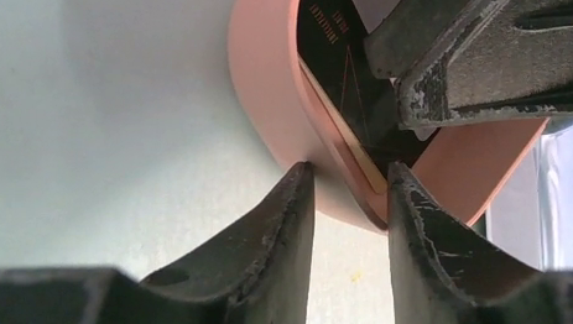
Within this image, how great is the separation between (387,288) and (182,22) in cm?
13.4

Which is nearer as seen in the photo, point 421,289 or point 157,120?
point 421,289

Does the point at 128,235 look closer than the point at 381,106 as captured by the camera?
Yes

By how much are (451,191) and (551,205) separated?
0.119 meters

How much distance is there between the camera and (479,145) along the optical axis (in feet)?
0.619

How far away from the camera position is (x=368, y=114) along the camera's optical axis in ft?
0.616

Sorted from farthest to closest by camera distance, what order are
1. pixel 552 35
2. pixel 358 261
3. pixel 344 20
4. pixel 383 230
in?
1. pixel 358 261
2. pixel 344 20
3. pixel 383 230
4. pixel 552 35

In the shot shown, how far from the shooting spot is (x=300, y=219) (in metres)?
0.110

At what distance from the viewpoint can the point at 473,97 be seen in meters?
0.128

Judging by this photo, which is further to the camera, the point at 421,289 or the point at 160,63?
the point at 160,63

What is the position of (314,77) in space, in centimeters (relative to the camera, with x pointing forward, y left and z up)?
(17.3, -1.0, 2.8)

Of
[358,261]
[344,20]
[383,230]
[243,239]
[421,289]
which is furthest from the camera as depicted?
[358,261]

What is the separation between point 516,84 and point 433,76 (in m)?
0.022

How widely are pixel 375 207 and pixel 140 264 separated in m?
0.069

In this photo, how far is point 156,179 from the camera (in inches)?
6.23

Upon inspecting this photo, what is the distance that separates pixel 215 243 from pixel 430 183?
0.115 m

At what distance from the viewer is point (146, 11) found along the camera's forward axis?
0.489ft

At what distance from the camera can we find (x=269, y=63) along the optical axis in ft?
0.446

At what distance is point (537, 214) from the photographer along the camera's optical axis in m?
0.261

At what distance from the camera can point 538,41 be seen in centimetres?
12.1

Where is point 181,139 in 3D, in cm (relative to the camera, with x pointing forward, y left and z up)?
(16.1, 3.0, 0.7)

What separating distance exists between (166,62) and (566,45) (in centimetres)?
10.8

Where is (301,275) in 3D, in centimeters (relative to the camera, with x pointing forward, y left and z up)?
(11.3, -0.3, -2.3)
